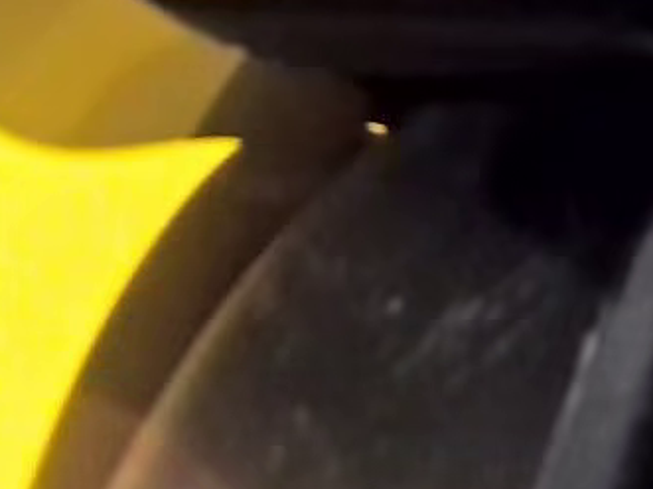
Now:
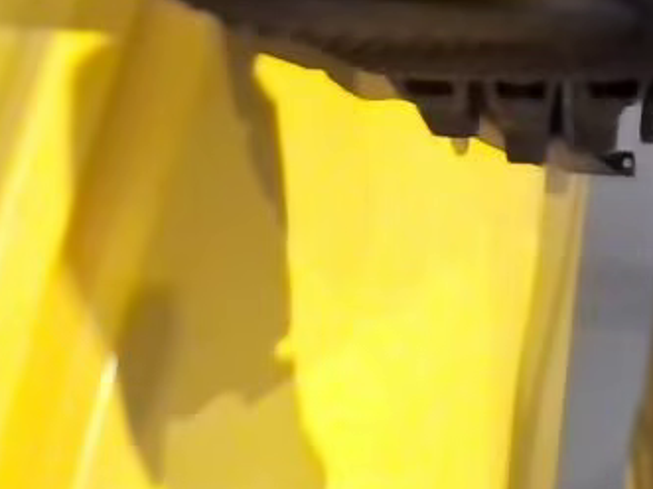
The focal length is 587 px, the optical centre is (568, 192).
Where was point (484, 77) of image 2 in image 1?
moved
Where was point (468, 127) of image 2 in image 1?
moved
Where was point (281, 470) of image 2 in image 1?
out of view
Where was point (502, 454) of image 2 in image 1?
out of view
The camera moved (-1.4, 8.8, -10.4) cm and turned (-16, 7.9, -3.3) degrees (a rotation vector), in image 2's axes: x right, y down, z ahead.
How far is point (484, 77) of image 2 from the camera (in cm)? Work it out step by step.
Same point in image 1: it moved, so can't triangulate
Estimated depth: about 6.9 cm
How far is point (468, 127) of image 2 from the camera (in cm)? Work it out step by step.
Same point in image 1: it moved, so can't triangulate
Estimated depth: about 9.0 cm
